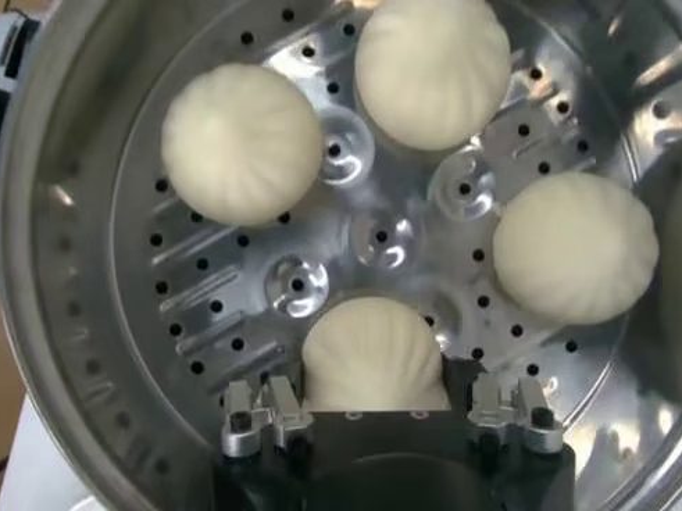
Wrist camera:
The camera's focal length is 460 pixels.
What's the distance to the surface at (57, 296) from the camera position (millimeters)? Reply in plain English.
Roughly 192 millimetres from the viewpoint.
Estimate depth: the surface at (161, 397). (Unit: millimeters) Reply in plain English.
I'd say 236 millimetres.
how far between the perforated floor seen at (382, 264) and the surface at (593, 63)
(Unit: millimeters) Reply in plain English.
Best guess: 148 millimetres.
